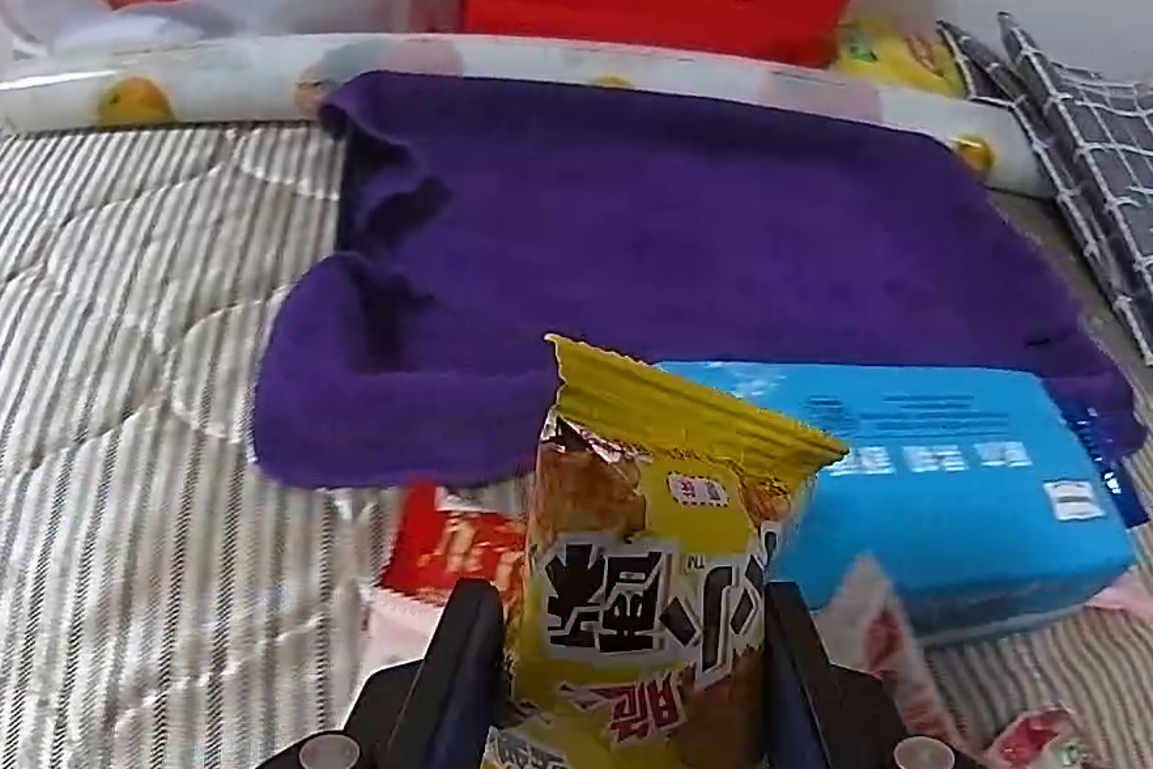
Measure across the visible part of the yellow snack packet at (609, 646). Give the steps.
Real span: about 3.3 cm
Endpoints: (509, 628), (761, 675)
Span in the image = sqrt((761 - 509)^2 + (675 - 628)^2) = 256 px
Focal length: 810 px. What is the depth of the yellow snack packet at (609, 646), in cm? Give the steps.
Depth = focal length * real span / span in the image = 810 * 3.3 / 256 = 10.4 cm
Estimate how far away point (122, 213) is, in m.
0.305
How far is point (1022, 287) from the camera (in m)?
0.366
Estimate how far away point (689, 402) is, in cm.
10.5
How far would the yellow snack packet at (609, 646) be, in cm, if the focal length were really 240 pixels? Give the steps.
Depth = focal length * real span / span in the image = 240 * 3.3 / 256 = 3.1 cm
